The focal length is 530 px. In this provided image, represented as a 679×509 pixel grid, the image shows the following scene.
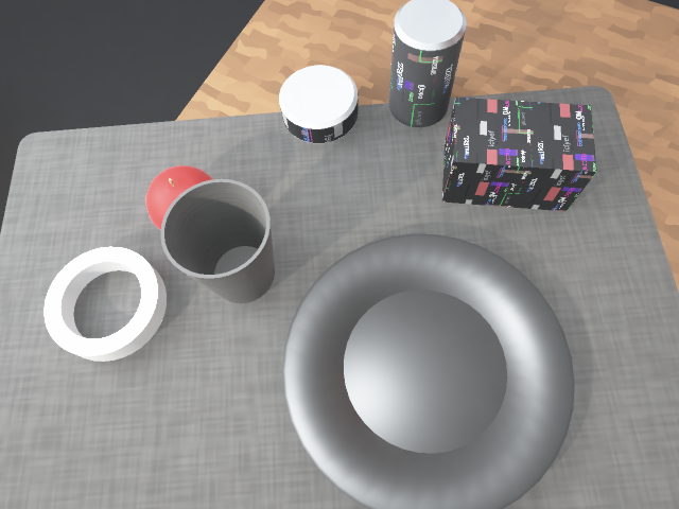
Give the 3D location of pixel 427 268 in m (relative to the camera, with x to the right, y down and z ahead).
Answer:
(0.084, 0.014, 0.505)

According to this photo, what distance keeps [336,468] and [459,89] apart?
42.3cm

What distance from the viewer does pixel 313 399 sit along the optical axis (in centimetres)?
46.1

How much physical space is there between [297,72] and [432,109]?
15.2cm

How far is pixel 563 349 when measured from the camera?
464 millimetres

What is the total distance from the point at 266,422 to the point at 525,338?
0.799 feet

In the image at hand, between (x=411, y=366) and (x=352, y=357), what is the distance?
0.053 m

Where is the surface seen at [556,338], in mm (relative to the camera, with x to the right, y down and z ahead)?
(193, 75, 469)

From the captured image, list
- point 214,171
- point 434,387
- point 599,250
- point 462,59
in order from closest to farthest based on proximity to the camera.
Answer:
point 434,387 < point 599,250 < point 214,171 < point 462,59

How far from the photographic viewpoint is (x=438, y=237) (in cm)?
51.2

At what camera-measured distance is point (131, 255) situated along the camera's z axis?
20.07 inches

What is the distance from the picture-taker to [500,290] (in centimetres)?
49.2

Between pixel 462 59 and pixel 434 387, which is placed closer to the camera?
pixel 434 387

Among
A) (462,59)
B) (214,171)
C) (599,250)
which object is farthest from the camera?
(462,59)

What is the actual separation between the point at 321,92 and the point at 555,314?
325 mm

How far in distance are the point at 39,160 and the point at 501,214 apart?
50.5 cm

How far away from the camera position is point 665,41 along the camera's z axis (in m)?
0.612

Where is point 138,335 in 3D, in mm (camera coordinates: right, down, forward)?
(-183, 74, 479)

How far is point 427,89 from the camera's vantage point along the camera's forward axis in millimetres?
518

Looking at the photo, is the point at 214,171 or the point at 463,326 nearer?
the point at 463,326

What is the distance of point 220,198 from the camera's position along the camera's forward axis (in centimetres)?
46.1

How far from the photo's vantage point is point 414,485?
1.415ft
